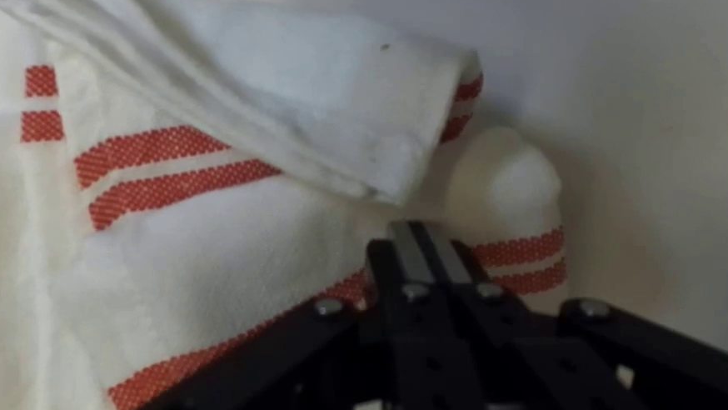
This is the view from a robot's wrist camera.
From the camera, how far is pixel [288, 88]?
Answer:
17.0 cm
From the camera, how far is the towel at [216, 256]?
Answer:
16.7 cm
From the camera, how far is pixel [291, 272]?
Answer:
17.2 cm
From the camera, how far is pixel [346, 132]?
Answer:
16.5 cm
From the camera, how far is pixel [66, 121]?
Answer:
17.9 cm
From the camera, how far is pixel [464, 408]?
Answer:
9.0 cm
